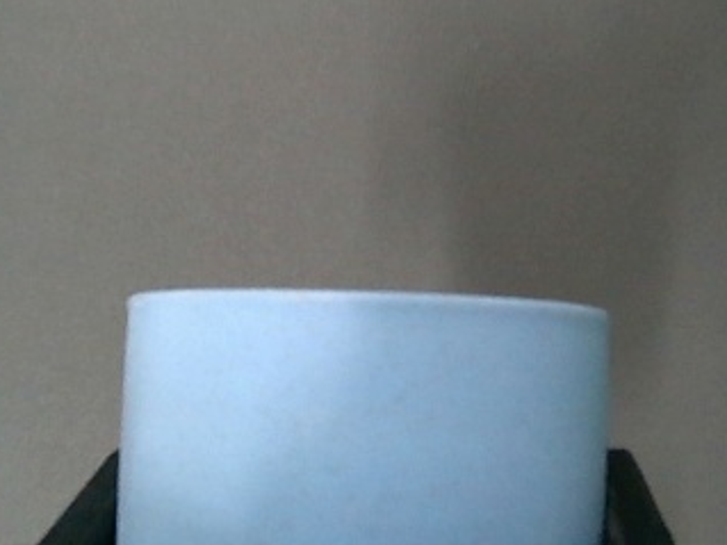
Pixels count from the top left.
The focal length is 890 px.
- What's the depth to point <575, 87>? Report lengths in cm.
= 29
- What's the depth to the cup at <363, 509>? Report lengths in cm.
= 11
- What's the depth to point <491, 334>? Report lengths in cm.
= 11
- What's the depth to point <137, 169>? Report lengths in cm.
= 30
- What's the depth to point <611, 320>? Report lengths in cm.
= 30
- What's the depth to point <17, 101>? Report lengths in cm.
= 30
- What depth would a depth sensor at the camera report for point <477, 224>? Report lengths in cm.
= 30
